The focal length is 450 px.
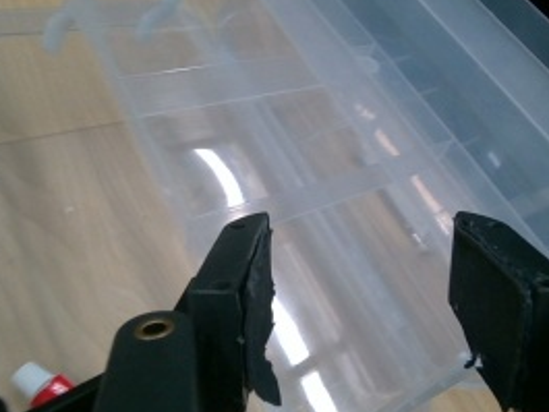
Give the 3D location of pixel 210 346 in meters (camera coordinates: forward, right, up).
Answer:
(0.073, -0.010, -0.023)

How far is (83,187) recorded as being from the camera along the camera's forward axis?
34.8 cm

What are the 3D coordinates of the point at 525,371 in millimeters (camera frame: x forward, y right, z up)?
(68, 41, -27)

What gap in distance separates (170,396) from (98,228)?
0.30m

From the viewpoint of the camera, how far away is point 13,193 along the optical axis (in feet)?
1.10

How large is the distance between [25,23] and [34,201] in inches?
7.49

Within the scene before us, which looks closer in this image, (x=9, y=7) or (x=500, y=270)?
(x=500, y=270)

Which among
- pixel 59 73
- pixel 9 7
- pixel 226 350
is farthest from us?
pixel 9 7

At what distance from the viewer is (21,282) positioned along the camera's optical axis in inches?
11.85

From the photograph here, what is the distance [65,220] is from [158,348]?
0.975ft

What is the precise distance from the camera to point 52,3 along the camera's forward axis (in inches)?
17.85

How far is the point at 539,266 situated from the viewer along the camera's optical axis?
0.07m

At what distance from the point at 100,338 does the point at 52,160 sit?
0.14 m

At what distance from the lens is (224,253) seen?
8.5 centimetres

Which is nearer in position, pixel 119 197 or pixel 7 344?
pixel 7 344

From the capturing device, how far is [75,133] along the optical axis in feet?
1.23

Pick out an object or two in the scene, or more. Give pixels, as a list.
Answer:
- lid (506, 102)

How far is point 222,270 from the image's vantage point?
0.08 meters
